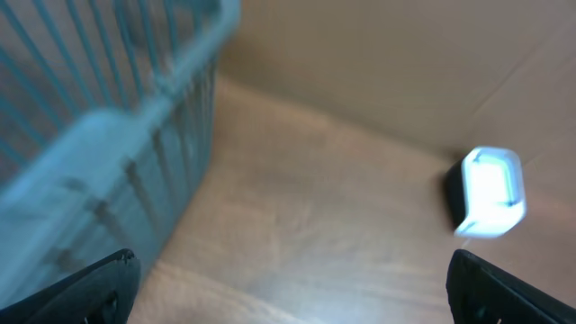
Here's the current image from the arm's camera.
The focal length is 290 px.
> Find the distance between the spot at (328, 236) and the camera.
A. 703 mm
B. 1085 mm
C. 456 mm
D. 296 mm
C.
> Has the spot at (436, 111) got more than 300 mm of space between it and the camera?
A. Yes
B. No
A.
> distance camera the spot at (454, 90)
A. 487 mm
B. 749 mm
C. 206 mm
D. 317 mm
A.
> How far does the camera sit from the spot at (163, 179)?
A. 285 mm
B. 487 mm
A.
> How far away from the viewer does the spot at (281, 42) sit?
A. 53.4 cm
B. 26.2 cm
A.
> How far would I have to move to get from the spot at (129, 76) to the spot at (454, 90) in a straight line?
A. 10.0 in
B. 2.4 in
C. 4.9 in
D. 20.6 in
D.
